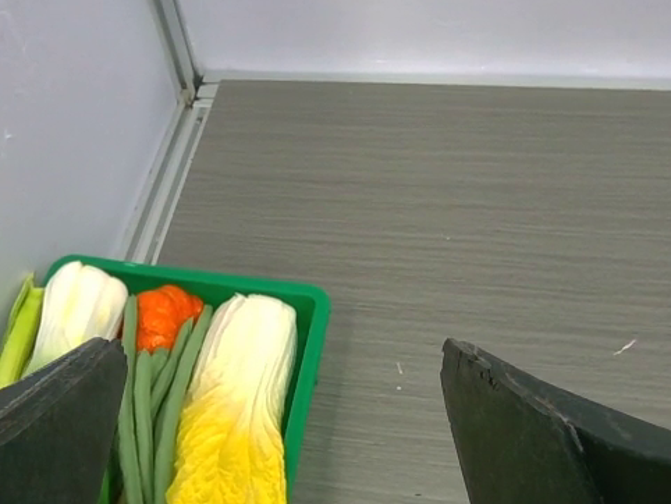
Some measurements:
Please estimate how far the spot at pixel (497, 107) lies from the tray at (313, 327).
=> The real-world distance between the spot at pixel (497, 107) and the tray at (313, 327) is approximately 36.9 cm.
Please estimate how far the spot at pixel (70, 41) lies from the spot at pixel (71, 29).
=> The real-world distance between the spot at pixel (70, 41) and the spot at pixel (71, 29) is approximately 1.0 cm.
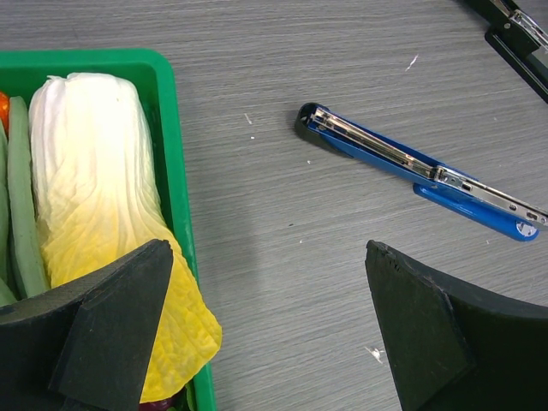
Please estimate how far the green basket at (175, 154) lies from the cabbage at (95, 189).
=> The real-world distance between the green basket at (175, 154) and the cabbage at (95, 189) is approximately 5.4 cm.
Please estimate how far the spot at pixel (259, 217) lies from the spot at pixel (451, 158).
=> The real-world distance between the spot at pixel (259, 217) and the spot at pixel (451, 158) is approximately 21.3 cm.
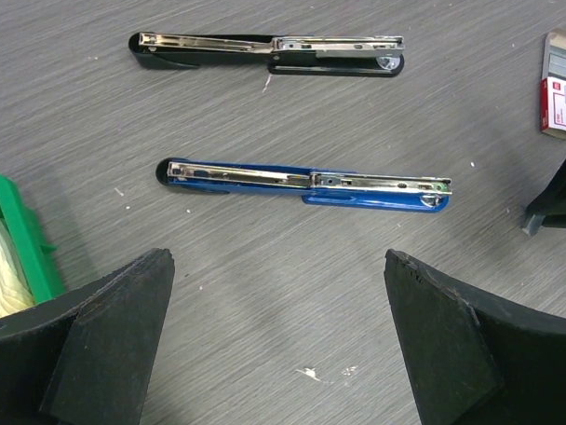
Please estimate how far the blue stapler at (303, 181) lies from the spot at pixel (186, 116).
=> The real-world distance between the blue stapler at (303, 181) and the spot at pixel (186, 116) is approximately 13.7 cm.
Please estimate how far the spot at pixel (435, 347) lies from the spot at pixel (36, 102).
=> The real-world distance between the spot at pixel (435, 347) and the spot at pixel (36, 102) is approximately 40.3 cm.
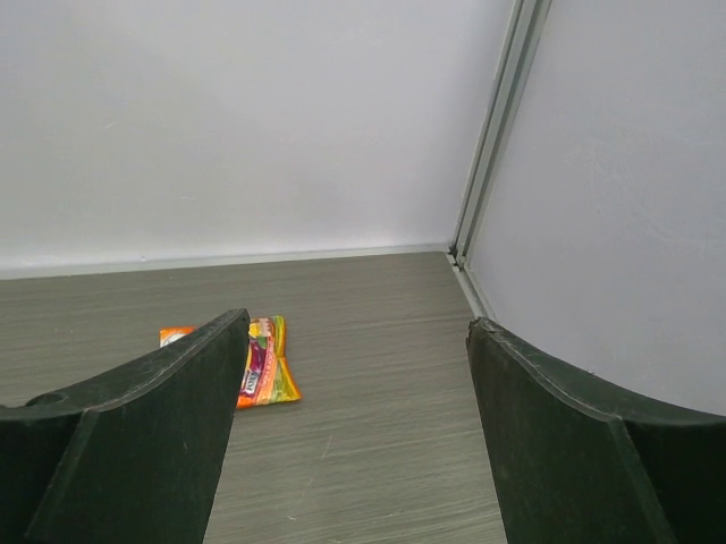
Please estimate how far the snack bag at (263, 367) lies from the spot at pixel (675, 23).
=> The real-world distance between the snack bag at (263, 367) and the spot at pixel (675, 23) is approximately 51.5 cm.
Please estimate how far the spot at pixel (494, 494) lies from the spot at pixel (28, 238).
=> The real-world distance between the spot at pixel (494, 494) and the spot at pixel (28, 238) is approximately 70.0 cm.
